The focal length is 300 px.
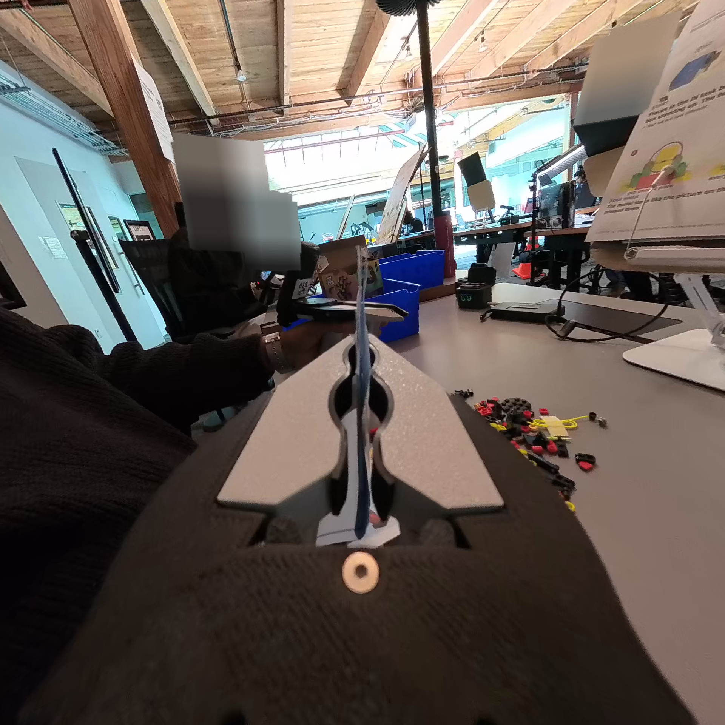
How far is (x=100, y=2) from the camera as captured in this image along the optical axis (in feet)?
4.49

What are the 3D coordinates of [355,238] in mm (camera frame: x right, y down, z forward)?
(-17, -295, 726)

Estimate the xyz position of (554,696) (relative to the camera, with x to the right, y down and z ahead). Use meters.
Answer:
(0.024, 0.042, 0.038)

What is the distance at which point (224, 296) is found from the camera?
125.3 cm

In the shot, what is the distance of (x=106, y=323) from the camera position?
383.9cm

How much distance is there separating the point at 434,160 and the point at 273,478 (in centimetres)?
191.5

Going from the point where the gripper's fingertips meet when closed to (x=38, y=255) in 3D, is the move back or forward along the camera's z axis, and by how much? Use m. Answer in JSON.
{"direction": "forward", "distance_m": 2.986}

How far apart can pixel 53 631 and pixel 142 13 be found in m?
5.21

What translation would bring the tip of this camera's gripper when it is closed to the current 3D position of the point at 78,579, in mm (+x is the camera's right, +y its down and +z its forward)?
(-160, 137, 19)

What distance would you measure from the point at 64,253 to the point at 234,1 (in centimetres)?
330.3

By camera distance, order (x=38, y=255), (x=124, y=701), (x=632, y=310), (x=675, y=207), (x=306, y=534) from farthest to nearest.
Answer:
(x=38, y=255), (x=632, y=310), (x=675, y=207), (x=306, y=534), (x=124, y=701)

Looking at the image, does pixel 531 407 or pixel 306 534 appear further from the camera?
pixel 531 407

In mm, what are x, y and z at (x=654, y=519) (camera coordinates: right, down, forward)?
(203, 109, 211)

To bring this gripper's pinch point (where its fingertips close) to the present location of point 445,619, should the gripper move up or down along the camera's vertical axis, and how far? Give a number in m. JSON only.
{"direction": "down", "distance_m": 0.052}

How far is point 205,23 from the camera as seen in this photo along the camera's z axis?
11.202 feet

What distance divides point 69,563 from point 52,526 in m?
0.02

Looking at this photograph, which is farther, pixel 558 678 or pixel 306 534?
pixel 306 534

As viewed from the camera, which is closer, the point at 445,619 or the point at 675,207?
the point at 445,619

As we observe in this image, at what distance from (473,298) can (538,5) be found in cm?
637.6

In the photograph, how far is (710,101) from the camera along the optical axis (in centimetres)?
30.7

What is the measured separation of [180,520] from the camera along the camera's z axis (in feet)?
0.20

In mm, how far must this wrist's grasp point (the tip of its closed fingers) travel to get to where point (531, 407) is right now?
287

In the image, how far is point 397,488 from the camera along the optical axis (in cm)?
6.9

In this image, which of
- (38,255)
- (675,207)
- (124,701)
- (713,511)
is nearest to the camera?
(124,701)

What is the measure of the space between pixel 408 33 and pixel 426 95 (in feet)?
14.56

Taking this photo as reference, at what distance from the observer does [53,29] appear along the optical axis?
307.3 centimetres

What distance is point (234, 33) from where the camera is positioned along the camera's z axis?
3637mm
